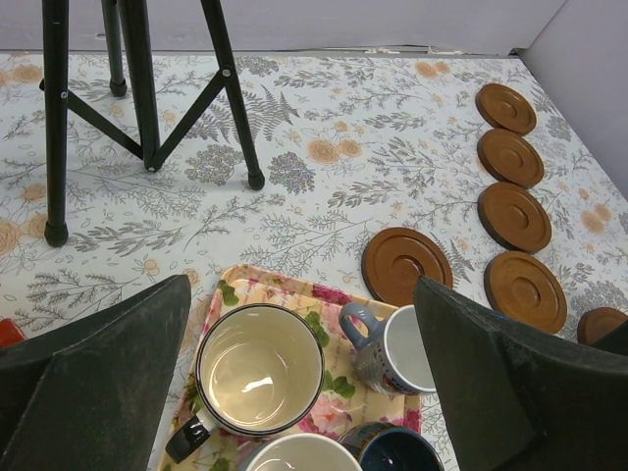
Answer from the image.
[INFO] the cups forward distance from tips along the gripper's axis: 4.8 centimeters
